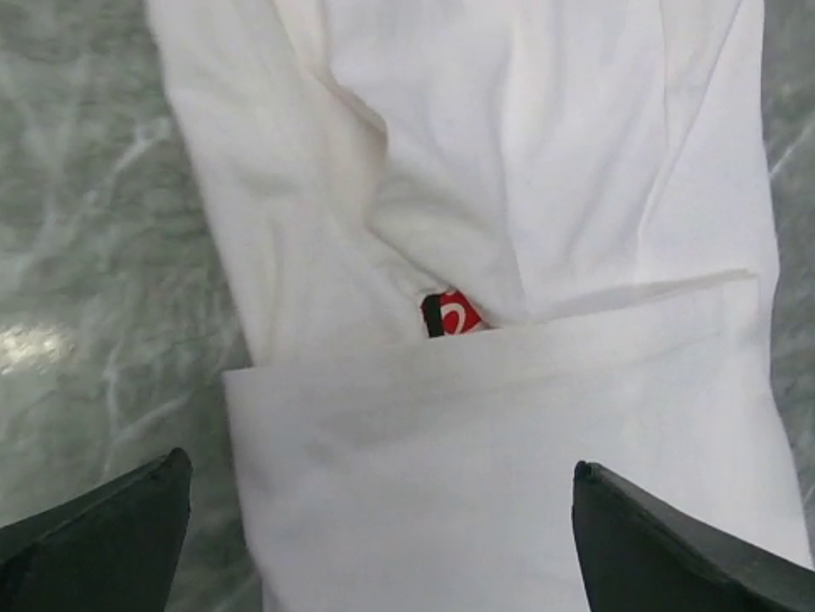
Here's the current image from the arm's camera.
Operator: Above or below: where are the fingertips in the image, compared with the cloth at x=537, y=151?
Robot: below
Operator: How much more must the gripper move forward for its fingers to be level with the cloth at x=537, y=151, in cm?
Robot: 19.5 centimetres
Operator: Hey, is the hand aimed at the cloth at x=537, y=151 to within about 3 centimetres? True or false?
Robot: false
